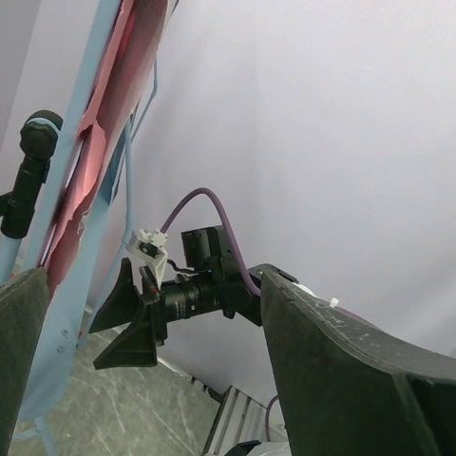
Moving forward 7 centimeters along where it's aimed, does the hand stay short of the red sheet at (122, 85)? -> no
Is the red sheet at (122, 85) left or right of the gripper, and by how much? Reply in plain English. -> It's 1.0 centimeters left.
